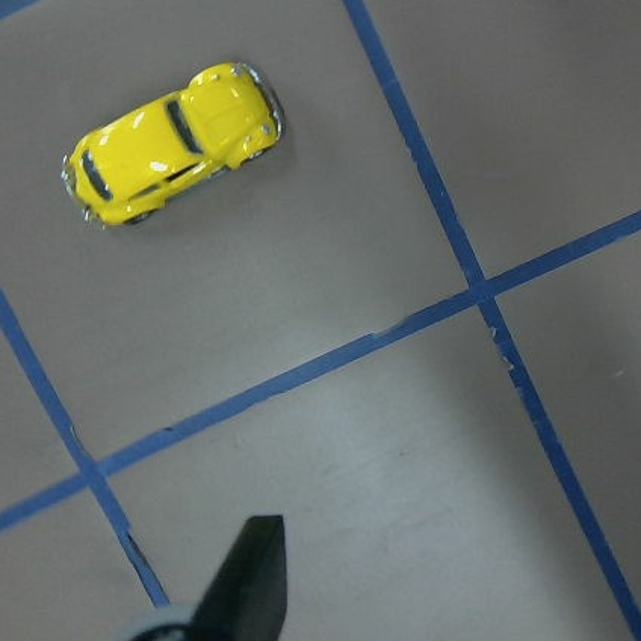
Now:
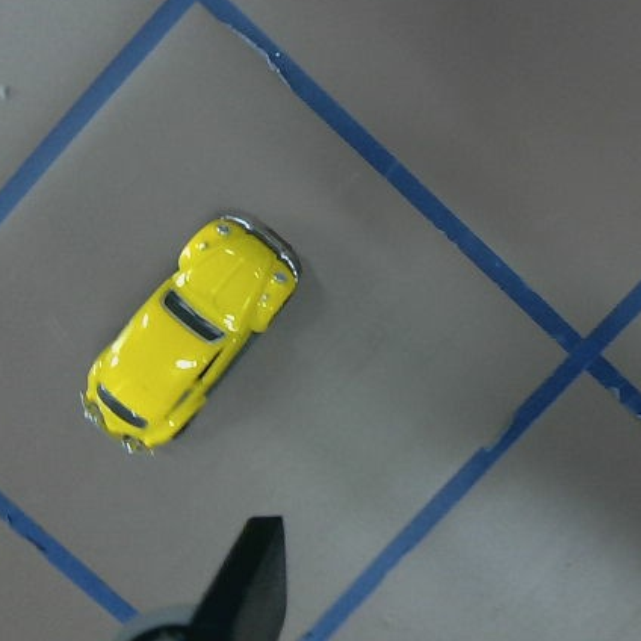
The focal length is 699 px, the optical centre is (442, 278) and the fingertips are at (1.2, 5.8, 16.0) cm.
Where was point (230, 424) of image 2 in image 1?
[174, 234]
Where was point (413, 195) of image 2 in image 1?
[396, 113]
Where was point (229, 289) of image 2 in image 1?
[221, 120]
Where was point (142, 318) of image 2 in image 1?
[137, 116]
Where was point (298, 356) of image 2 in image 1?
[254, 200]
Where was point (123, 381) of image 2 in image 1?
[104, 159]
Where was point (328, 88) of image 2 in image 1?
out of view
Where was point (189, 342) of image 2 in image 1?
[172, 147]
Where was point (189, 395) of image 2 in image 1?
[154, 190]
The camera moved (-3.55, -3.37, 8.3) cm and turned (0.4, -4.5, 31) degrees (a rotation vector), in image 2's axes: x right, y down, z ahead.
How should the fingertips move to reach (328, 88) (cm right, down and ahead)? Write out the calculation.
Same point in image 1: out of view, so can't triangulate
Depth by eye ≈ 28.2 cm
Right of the camera = (x − centre x) × depth / focal length = (328 − 442) × 28.2 / 699 = -4.6 cm
Down from the camera = (y − centre y) × depth / focal length = (88 − 278) × 28.2 / 699 = -7.7 cm
Offset = (right, down, depth) − fingertips = (-4.6, -7.7, 28.2) − (1.2, 5.8, 16.0) = (-5.8, -13.5, 12.2) cm
If I closed now, would that point be between the fingertips? no
